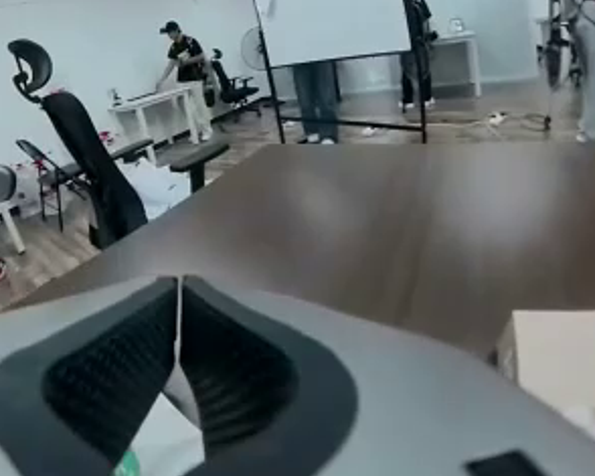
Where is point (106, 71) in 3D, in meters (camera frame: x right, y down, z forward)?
(-2.060, -1.783, 2.573)

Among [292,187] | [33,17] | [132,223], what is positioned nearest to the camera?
[292,187]

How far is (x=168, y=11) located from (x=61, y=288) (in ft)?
14.385

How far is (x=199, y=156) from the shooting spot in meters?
0.954

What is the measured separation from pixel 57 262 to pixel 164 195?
1121 mm

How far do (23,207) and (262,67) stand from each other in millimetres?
4351

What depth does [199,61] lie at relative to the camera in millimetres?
3319

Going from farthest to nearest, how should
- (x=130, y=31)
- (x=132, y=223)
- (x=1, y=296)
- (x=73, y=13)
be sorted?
(x=130, y=31) > (x=73, y=13) > (x=1, y=296) > (x=132, y=223)

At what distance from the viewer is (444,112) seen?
124.80 inches

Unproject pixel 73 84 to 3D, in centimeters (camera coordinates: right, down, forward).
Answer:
(-225.8, -150.3, 228.5)

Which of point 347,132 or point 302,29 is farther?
point 347,132

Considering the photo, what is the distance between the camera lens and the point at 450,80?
4.104 m

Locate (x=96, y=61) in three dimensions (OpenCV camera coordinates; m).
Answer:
(-2.123, -1.854, 2.430)

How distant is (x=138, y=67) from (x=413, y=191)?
3.738m

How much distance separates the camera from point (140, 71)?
2985 millimetres

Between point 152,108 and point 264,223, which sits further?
point 152,108

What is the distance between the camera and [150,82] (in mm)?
3157

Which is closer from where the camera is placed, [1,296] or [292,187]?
[292,187]

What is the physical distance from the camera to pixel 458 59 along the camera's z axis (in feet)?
12.769

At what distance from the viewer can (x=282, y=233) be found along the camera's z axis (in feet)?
1.379

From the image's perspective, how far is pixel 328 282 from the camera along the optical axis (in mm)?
338

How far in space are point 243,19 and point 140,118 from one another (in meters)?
3.380

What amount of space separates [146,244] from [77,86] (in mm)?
3170
